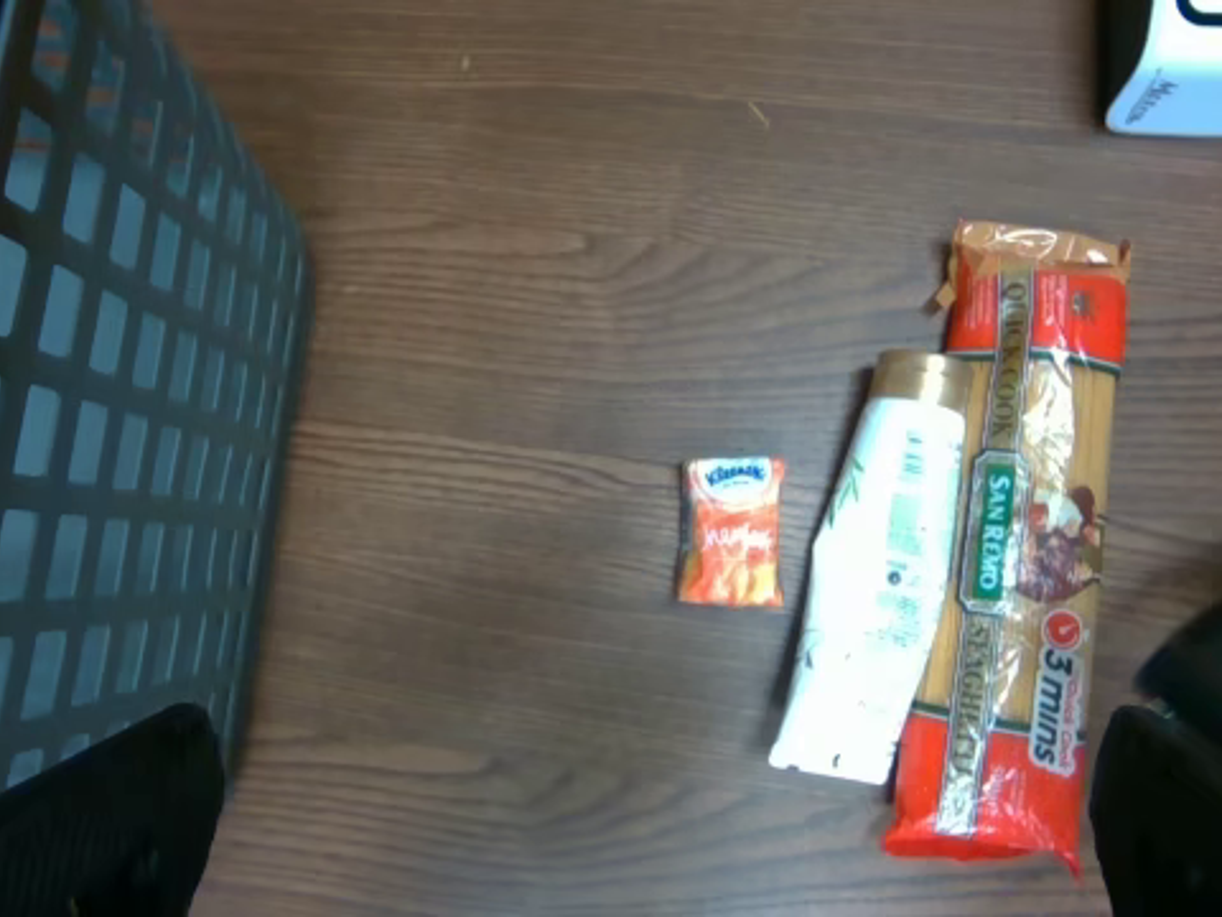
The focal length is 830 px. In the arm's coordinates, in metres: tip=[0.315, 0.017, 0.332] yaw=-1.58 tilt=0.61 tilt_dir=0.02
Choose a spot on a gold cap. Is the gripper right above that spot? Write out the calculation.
Gold cap: pixel (922, 378)
Spot straight below the gripper: (655, 626)
Error right in the image ≈ 0.130 m
Error up in the image ≈ 0.122 m
Image right, in the arm's axes = (cos(yaw), sin(yaw)) = (cos(-1.58), sin(-1.58)) = (-0.009, -1.000)
Image up, in the arm's axes = (-sin(yaw), cos(yaw)) = (1.000, -0.009)
Move = error right · image right + error up · image up = 0.130 · (-0.009, -1.000) + 0.122 · (1.000, -0.009) = (0.121, -0.131) m
New position = tip + move = (0.315, 0.017) + (0.121, -0.131) = (0.436, -0.114) m
Length of the move = √(0.121² + (-0.131)²) = 0.178 m
Lined up (within 0.02 m)? 0.178 ≥ 0.02, so no
